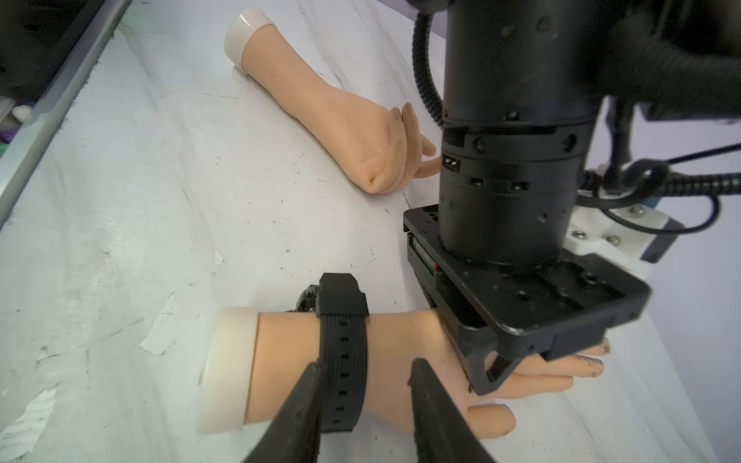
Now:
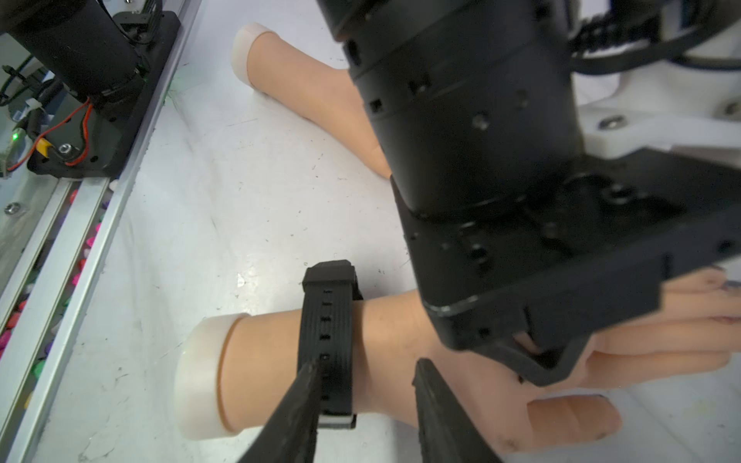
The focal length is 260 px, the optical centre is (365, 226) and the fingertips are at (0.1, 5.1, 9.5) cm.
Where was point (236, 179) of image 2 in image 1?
[212, 153]
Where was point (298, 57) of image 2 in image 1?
[299, 61]
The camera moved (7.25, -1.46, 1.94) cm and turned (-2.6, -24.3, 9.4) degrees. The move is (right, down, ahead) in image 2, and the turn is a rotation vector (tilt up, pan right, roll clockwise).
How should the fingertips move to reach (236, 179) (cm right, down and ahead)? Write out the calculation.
In image 1: (212, 153)
Lens distortion: small
Corrected for the turn = (212, 153) rotated by (2.6, 24.3, -9.4) degrees = (327, 166)
Disparity in x = 327 - 236 = 91 px
Pixels from centre = 327 - 365 = -38 px
Depth = (focal length * move right - pixels from centre * move ahead) / disparity = (260 * 7.25 - (-38) * 1.94) / 91 = (1885 - (-73.72)) / 91 = 1958.72 / 91 = 21.5 cm
Right of the camera: about -10.8 cm
Down from the camera: about -3.6 cm
From the fingertips = (right, down, depth) - fingertips = (-10.8, -3.6, 21.5) - (0.1, 5.1, 9.5) = (-10.9, -8.7, 12.0) cm
Between the fingers? no
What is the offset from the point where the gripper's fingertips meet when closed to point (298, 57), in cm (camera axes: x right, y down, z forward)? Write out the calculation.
In image 1: (299, 61)
Lens distortion: small
Corrected for the turn = (299, 61) rotated by (2.6, 24.3, -9.4) degrees = (383, 55)
Disparity in x = 383 - 298 = 85 px
Pixels from centre = 383 - 365 = 18 px
Depth = (focal length * move right - pixels from centre * move ahead) / disparity = (260 * 7.25 - 18 * 1.94) / 85 = (1885 - 34.92) / 85 = 1850.08 / 85 = 21.8 cm
Right of the camera: about -5.6 cm
Down from the camera: about -13.3 cm
From the fingertips = (right, down, depth) - fingertips = (-5.6, -13.3, 21.8) - (0.1, 5.1, 9.5) = (-5.7, -18.4, 12.3) cm
Between the fingers? no
